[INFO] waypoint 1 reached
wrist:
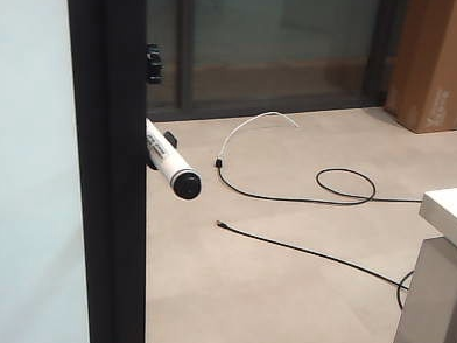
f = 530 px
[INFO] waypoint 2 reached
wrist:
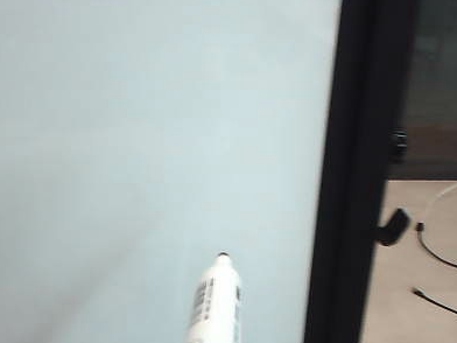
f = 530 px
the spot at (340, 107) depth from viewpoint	29cm.
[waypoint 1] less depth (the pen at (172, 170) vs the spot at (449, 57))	The pen at (172, 170).
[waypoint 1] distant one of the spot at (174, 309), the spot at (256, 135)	The spot at (256, 135).
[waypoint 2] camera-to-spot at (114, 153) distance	30cm.
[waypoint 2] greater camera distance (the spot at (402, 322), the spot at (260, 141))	The spot at (402, 322).
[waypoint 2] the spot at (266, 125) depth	30cm.
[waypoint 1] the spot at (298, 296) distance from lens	146cm.
